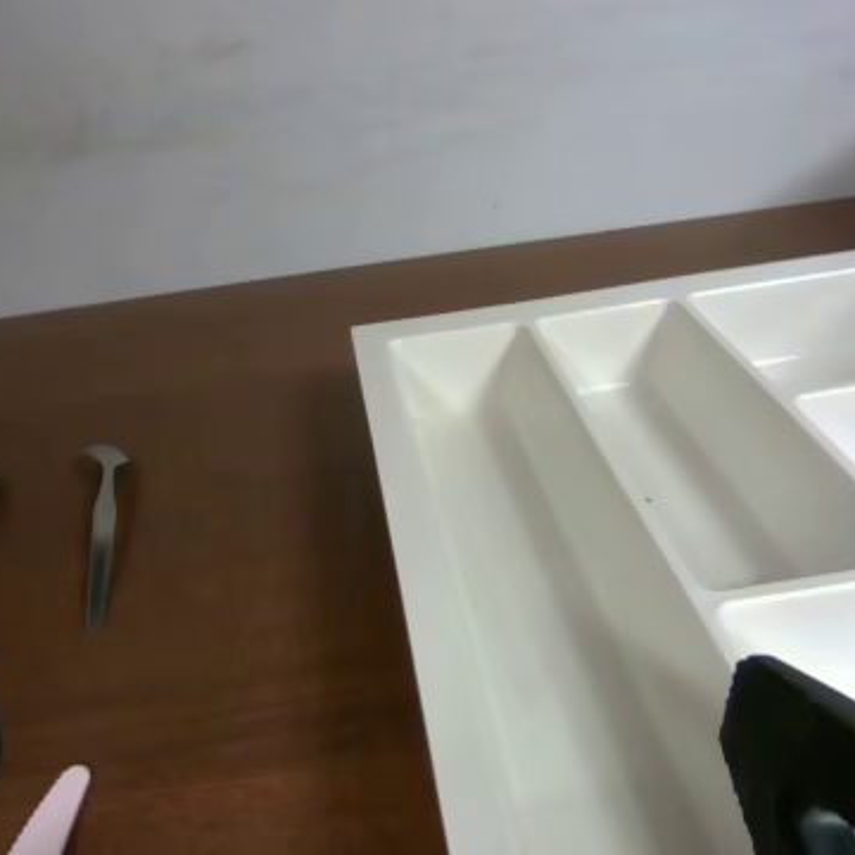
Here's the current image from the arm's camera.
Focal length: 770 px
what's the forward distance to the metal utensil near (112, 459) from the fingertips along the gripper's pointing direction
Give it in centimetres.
About 30.3 cm
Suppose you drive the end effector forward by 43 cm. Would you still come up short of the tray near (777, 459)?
No
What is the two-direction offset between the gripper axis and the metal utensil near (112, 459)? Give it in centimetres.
14.0 cm left; 13.0 cm down
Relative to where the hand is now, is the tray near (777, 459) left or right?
Right
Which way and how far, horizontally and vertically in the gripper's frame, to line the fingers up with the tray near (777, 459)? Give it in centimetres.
18.0 cm right; 8.7 cm down
